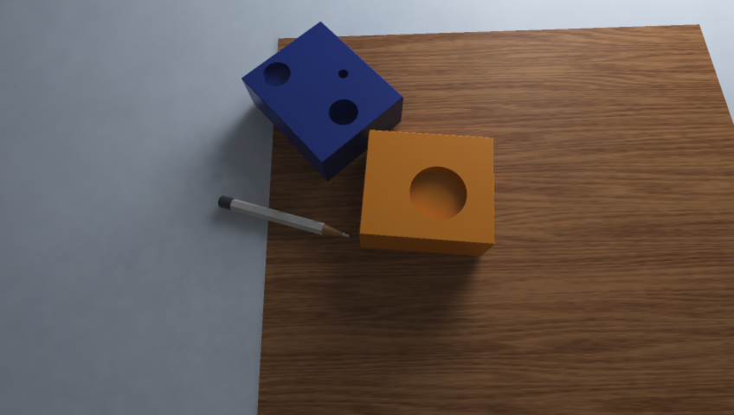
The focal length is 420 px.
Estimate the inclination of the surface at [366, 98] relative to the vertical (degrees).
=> 90 degrees
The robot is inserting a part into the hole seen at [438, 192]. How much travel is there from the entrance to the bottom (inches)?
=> 0.3 inches
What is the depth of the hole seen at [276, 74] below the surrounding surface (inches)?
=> 0.3 inches
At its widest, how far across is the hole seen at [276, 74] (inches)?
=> 0.9 inches
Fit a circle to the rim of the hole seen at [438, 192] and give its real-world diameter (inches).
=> 1.7 inches
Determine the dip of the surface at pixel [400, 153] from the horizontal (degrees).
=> 0 degrees
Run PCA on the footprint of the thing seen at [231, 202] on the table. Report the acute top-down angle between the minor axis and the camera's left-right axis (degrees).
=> 70 degrees
